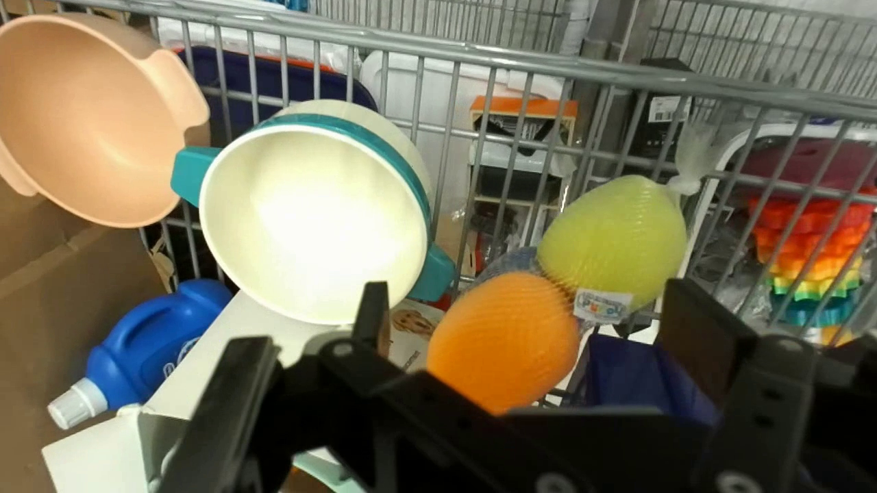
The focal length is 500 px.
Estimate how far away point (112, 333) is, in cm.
32.5
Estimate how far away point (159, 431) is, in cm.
26.7
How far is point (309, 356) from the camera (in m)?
0.118
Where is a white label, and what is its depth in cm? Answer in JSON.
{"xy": [601, 307], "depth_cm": 24.1}
